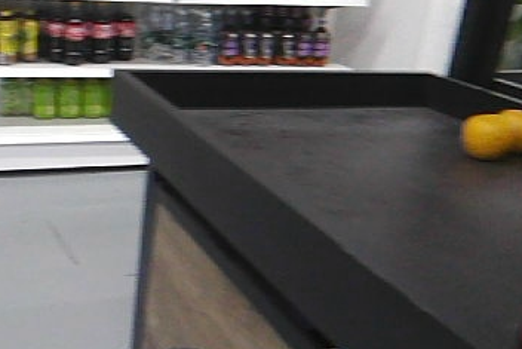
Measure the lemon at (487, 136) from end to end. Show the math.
Real size ≈ 7.4 cm
Edge pixels: (487, 115), (487, 159)
Size in the image = 159 - 115 = 44 px
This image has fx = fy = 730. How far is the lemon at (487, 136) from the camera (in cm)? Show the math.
Depth = focal length * real size / size in the image = 730 * 7.4 / 44 = 122.8 cm
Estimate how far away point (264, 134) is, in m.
1.295
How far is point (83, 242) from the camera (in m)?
2.456
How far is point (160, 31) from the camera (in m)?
3.270
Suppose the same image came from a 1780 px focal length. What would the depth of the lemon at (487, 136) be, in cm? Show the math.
Depth = focal length * real size / size in the image = 1780 * 7.4 / 44 = 299.4 cm
